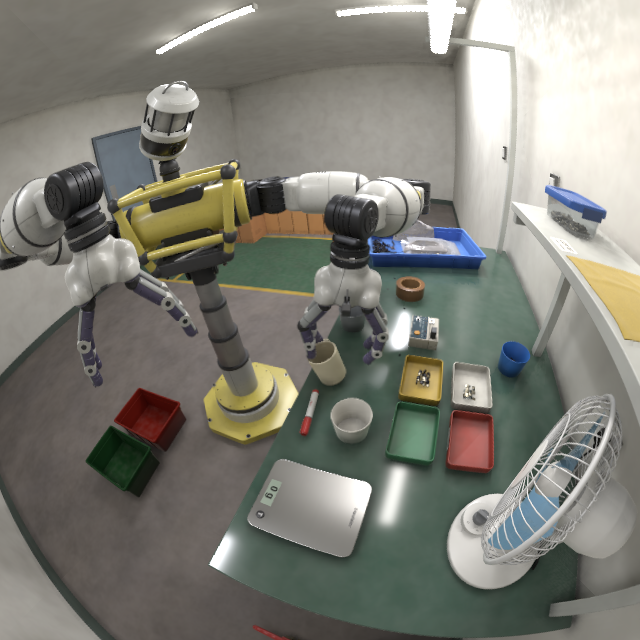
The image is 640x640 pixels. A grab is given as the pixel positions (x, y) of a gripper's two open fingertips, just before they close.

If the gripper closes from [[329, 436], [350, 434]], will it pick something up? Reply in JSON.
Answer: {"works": false, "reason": "slips"}

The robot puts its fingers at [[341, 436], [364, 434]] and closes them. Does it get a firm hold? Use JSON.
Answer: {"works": false, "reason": "too_narrow"}

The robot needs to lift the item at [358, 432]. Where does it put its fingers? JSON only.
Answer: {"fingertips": [[333, 437], [372, 433]]}

